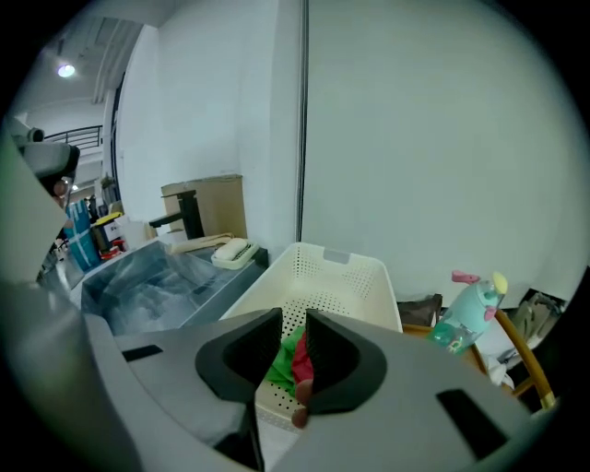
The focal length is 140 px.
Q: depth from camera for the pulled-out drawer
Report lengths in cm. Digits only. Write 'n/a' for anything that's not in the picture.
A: n/a
